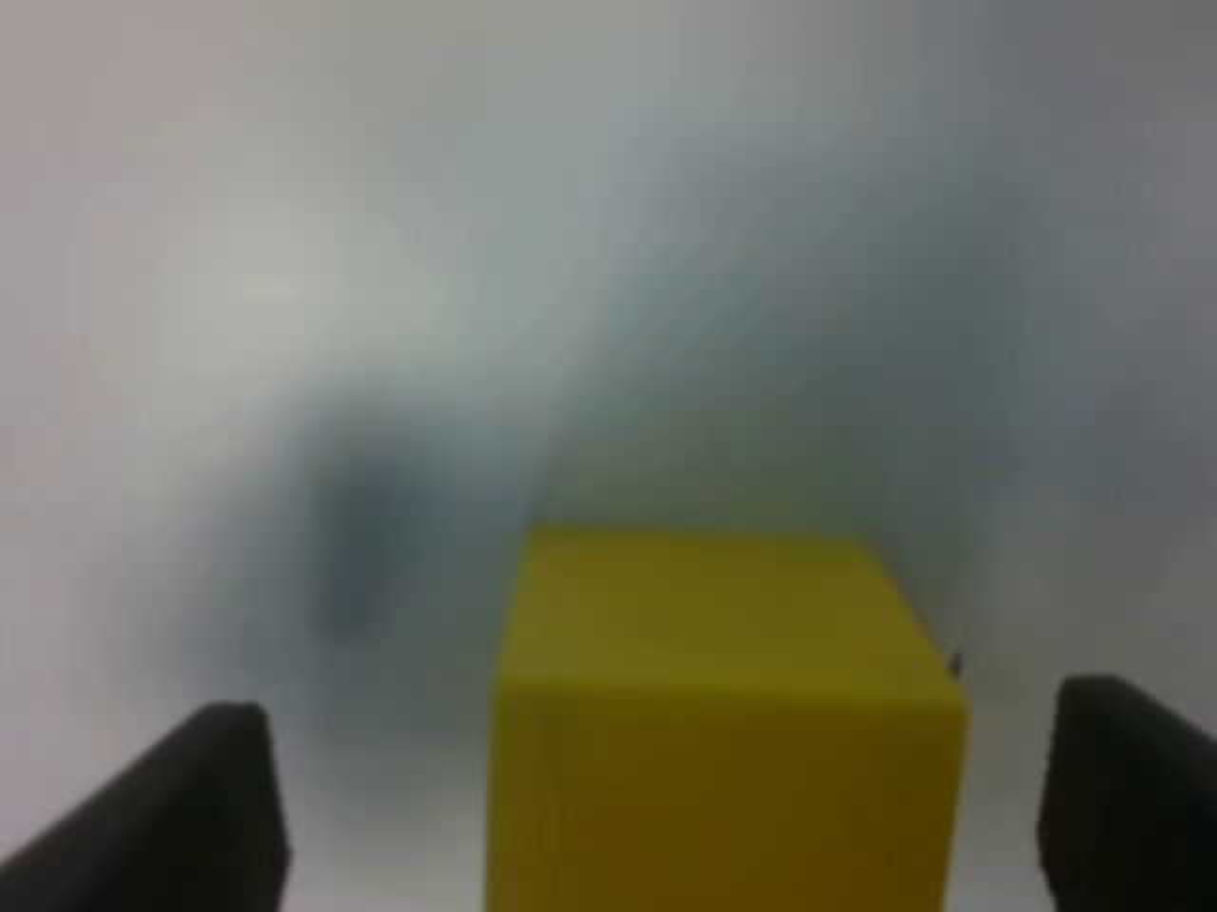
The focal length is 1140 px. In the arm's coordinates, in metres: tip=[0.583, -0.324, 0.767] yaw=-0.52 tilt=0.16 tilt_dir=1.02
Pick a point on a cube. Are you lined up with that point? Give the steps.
Cube: pixel (723, 730)
Going straight down, the gripper lands at: (649, 757)
Error right in the picture ≈ 0.005 m
Error up in the picture ≈ 0.014 m
Picture right, in the arm's axes = (cos(yaw), sin(yaw)) = (cos(-0.52), sin(-0.52)) = (0.868, -0.497)
Picture up, in the arm's axes = (-sin(yaw), cos(yaw)) = (0.497, 0.868)
Move = error right × picture right + error up × picture up = 0.005 × (0.868, -0.497) + 0.014 × (0.497, 0.868) = (0.011, 0.010) m
Goal = tip + move = (0.583, -0.324) + (0.011, 0.010) = (0.594, -0.314) m
Length of the move = √(0.011² + 0.010²) = 0.015 m
Lined up (within 0.02 m)? 0.015 < 0.02, so yes
